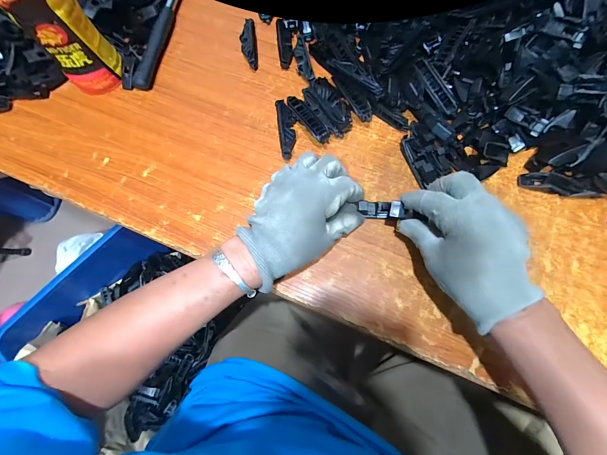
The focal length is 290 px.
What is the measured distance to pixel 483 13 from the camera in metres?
0.33

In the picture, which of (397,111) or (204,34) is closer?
(397,111)

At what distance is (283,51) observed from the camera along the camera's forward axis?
39.9cm

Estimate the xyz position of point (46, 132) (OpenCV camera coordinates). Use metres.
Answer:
(-0.335, -0.124, 0.385)

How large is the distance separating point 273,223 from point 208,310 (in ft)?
0.32

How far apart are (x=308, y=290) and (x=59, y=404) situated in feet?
0.70

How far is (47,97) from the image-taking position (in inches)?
15.84

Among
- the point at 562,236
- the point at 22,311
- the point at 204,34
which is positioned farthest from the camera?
the point at 22,311

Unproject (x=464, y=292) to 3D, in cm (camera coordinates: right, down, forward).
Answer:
(13.1, 5.3, 24.1)

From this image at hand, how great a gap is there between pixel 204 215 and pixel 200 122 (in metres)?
0.13

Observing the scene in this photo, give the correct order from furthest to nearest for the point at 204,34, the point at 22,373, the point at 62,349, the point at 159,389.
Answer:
the point at 159,389, the point at 204,34, the point at 62,349, the point at 22,373

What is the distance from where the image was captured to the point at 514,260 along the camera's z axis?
0.23 m

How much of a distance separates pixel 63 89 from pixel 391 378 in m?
0.61

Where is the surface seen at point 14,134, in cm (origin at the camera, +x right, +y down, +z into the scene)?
(-38.1, -12.3, 38.8)

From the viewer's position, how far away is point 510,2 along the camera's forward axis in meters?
0.33

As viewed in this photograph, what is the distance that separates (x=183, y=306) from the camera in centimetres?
25.7

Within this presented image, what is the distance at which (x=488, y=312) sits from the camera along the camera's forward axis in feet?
0.75

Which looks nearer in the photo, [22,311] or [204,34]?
[204,34]

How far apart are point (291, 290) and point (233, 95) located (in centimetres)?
27.1

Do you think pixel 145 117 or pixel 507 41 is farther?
pixel 145 117

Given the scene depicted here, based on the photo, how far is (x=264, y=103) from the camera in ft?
1.28

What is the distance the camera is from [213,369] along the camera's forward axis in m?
0.39

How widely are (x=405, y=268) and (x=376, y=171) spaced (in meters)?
0.12
